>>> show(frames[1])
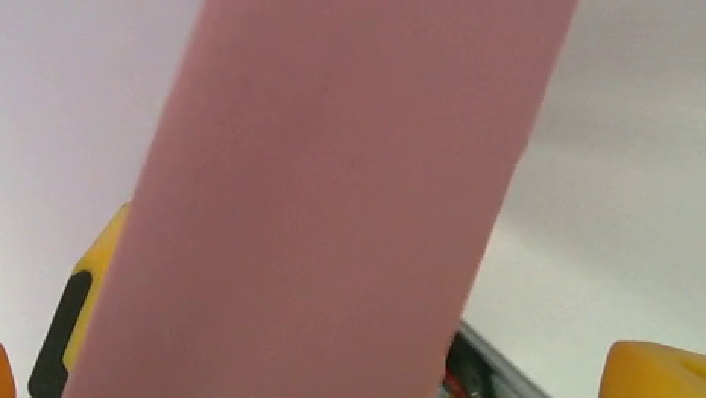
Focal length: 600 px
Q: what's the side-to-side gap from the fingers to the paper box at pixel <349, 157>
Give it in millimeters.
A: That's 5mm right.
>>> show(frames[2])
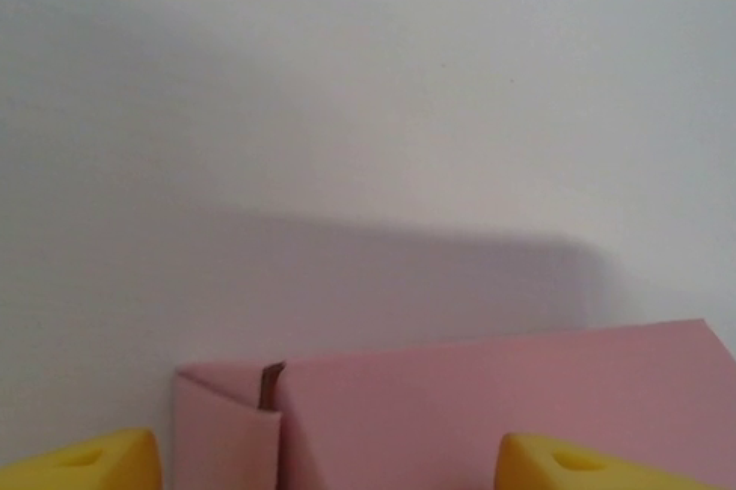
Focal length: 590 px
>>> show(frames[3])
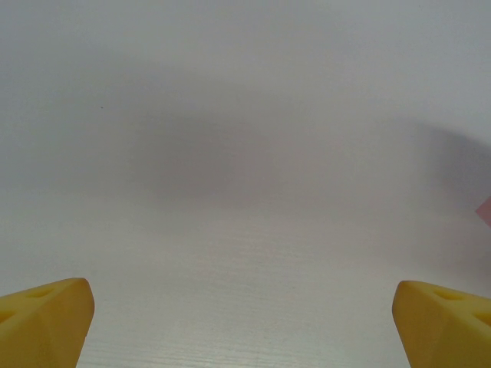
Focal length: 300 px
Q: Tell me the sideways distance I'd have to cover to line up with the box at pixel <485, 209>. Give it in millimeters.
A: 206mm right.
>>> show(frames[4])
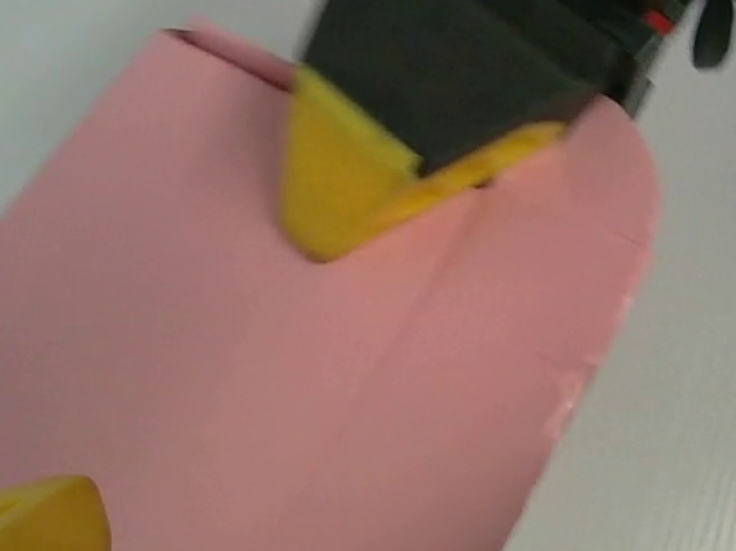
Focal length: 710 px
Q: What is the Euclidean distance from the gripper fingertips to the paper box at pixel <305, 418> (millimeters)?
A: About 70mm from the paper box at pixel <305, 418>.
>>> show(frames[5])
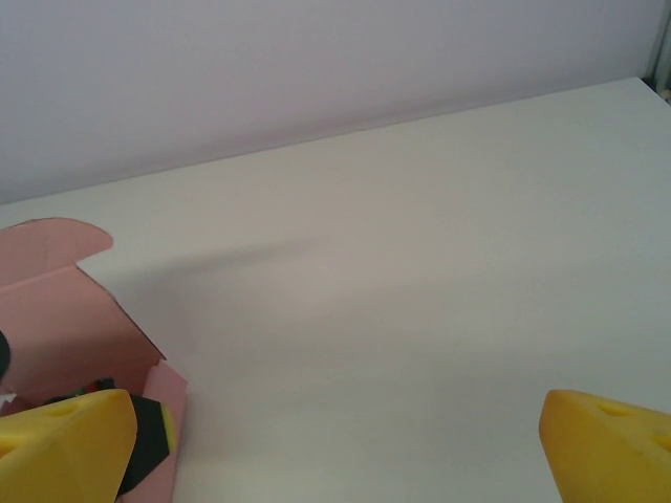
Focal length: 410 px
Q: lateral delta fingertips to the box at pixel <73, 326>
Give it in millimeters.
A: Roughly 195mm left.
